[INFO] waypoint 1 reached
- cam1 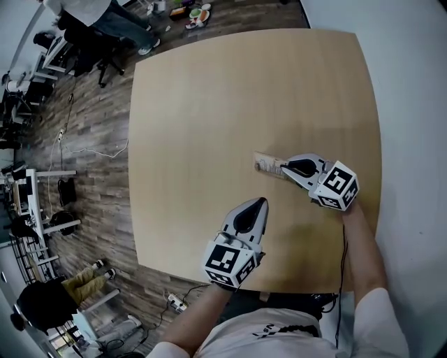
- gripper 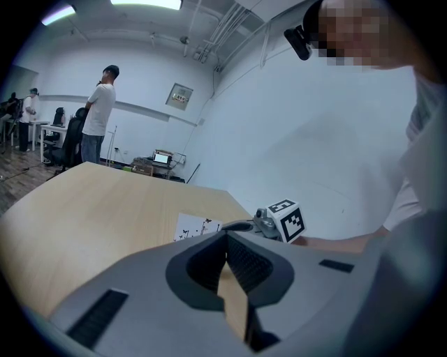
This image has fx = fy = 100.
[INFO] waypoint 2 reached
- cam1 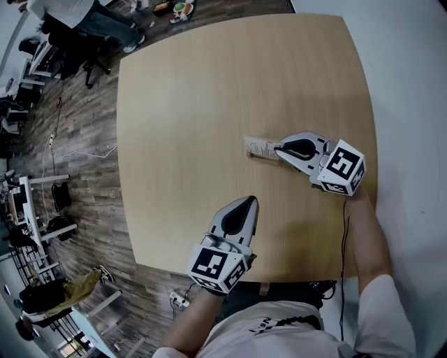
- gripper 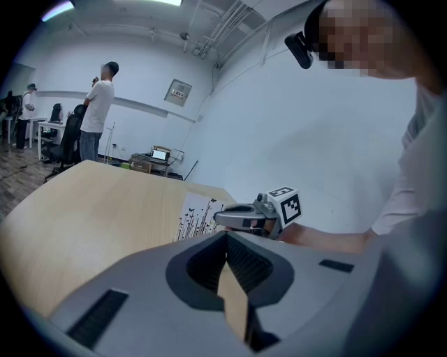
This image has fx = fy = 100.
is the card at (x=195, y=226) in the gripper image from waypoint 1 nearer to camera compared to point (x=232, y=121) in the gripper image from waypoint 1 yes
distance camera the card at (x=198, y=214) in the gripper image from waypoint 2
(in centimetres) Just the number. 21.5
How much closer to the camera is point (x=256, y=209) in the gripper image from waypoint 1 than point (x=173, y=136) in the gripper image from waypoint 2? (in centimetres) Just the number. 165.8
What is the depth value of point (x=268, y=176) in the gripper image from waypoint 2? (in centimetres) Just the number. 58.5
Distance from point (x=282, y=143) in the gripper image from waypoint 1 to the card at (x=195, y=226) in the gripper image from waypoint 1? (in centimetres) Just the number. 59.2
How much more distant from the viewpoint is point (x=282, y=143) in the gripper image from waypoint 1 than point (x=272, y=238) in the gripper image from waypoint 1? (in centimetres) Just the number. 36.4
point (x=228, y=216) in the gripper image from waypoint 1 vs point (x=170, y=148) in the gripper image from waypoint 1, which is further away point (x=170, y=148) in the gripper image from waypoint 1
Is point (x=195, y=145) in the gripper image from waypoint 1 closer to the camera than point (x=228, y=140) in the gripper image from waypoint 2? no
